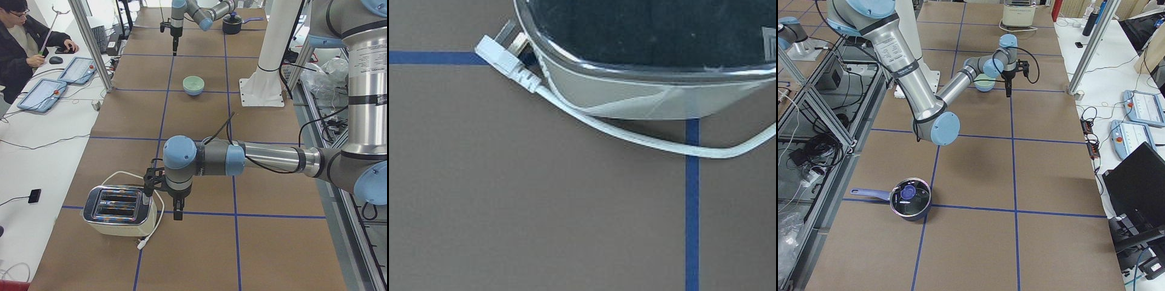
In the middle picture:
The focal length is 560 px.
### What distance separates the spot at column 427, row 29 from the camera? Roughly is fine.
44 cm.

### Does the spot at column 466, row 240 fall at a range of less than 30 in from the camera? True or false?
True.

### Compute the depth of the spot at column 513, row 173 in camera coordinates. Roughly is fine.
43 cm.

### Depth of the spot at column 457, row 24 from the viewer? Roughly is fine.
44 cm.

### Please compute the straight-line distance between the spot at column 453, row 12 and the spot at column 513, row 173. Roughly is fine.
14 cm.

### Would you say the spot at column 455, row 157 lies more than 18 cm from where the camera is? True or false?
True.

